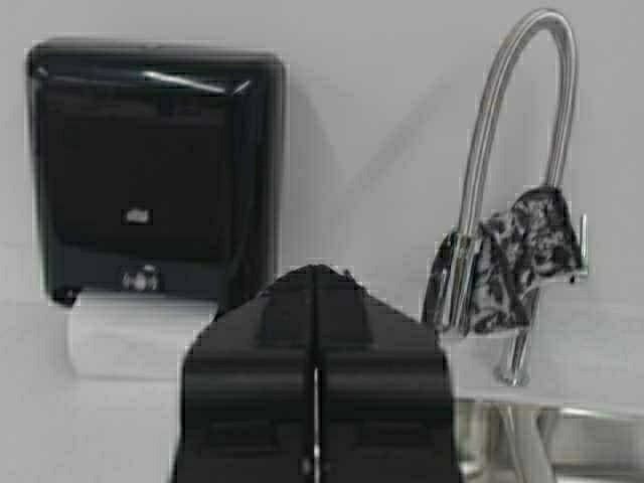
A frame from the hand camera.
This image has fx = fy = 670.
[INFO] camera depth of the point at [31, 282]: 107.0 cm
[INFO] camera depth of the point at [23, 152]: 98.7 cm
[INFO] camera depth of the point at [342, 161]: 94.5 cm
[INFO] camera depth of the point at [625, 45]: 84.7 cm
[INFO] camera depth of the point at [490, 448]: 92.4 cm
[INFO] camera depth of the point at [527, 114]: 89.0 cm
